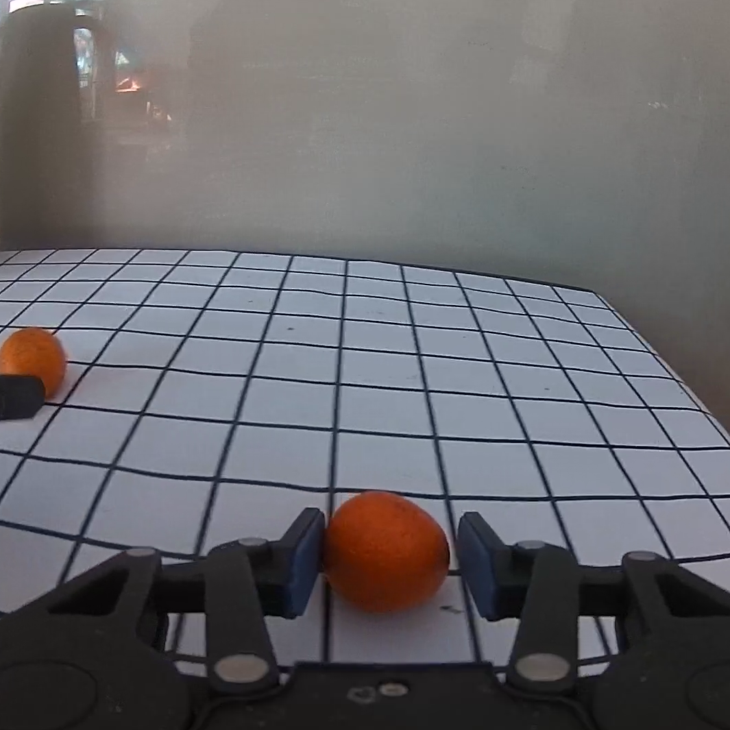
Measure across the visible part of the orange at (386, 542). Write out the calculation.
True size ≈ 3.2 cm
Opposite edges: (386, 492), (386, 611)
Size in the image = 611 − 492 = 119 px
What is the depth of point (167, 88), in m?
0.382
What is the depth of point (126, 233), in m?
0.453
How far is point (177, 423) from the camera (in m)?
0.231
